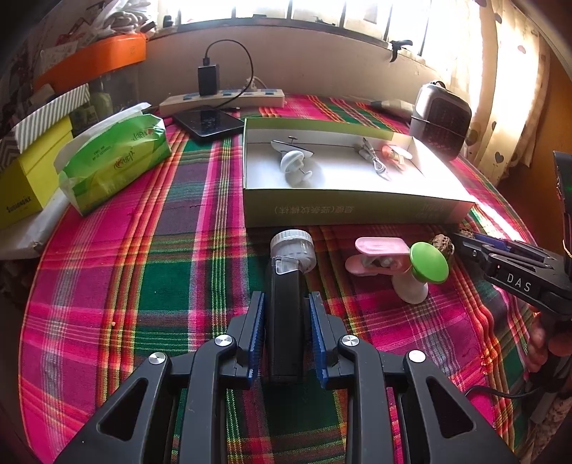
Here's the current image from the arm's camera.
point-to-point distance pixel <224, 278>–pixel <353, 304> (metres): 0.09
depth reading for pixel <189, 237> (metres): 0.16
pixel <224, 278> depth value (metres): 0.14
